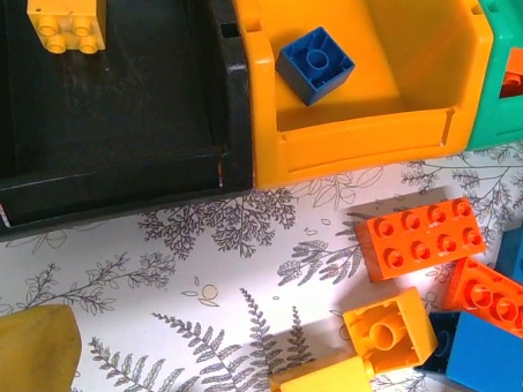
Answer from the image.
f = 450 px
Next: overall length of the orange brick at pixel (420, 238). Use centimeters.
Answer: about 7 cm
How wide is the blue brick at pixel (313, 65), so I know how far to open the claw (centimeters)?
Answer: about 4 cm
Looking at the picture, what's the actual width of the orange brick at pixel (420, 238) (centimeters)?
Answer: about 3 cm
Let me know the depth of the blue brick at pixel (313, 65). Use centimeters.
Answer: about 26 cm
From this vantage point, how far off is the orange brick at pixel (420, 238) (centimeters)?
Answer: about 24 cm
